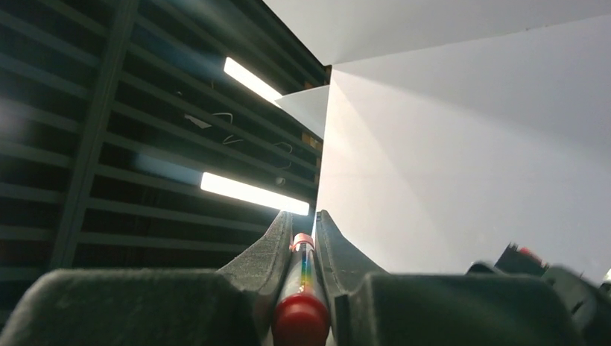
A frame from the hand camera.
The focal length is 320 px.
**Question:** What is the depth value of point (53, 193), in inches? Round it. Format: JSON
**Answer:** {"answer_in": 51}

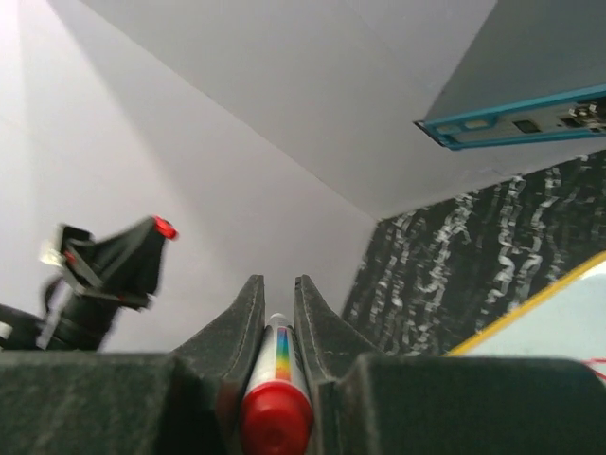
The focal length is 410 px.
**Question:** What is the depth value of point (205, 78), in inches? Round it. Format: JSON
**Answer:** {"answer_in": 34}

